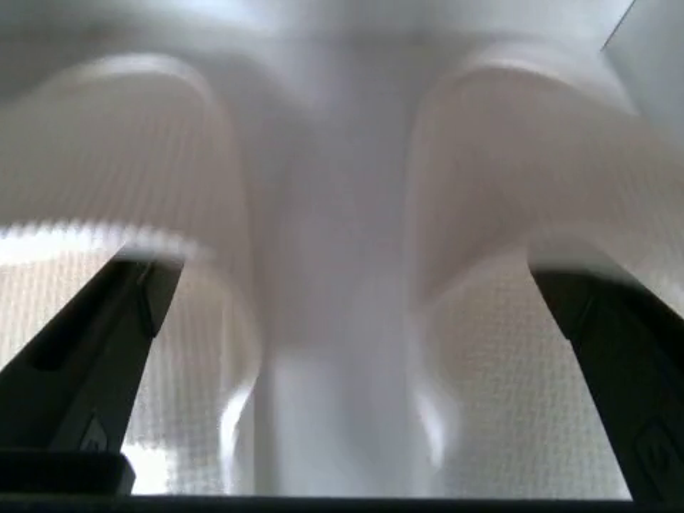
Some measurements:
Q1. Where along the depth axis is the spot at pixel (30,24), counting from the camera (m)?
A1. 0.213 meters

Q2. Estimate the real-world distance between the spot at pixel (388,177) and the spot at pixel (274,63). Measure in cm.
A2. 7.8 centimeters

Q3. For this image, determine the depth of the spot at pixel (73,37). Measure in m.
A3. 0.215 meters

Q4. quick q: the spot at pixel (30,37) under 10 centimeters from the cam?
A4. no

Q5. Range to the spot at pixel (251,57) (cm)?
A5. 21.1 centimeters

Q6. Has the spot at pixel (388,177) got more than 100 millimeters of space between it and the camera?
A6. yes

